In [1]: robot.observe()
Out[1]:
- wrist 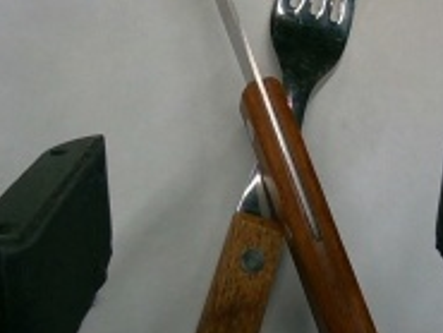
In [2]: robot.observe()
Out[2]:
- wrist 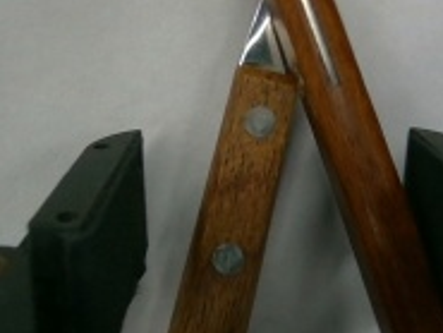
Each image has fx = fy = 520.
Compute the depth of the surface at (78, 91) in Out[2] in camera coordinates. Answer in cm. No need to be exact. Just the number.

11

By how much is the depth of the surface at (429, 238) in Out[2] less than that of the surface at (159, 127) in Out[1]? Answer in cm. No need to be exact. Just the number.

6

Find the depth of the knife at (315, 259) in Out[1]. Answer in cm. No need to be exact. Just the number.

11

